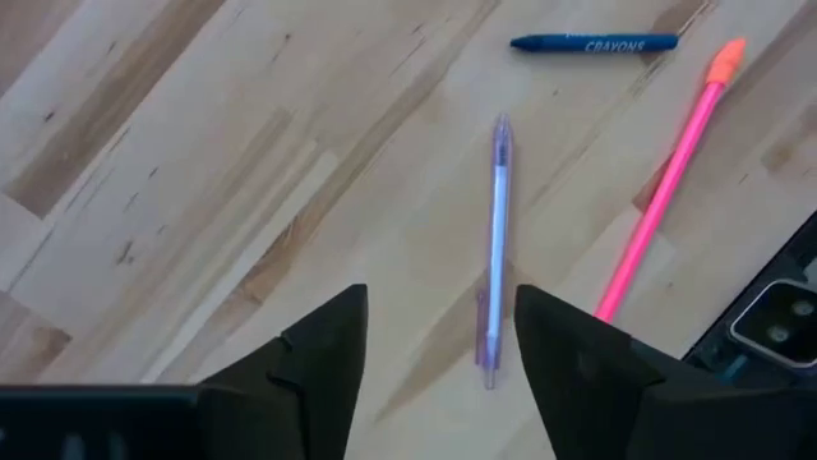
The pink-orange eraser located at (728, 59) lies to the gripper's right.
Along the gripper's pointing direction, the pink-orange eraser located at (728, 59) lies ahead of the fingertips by 0.145 m.
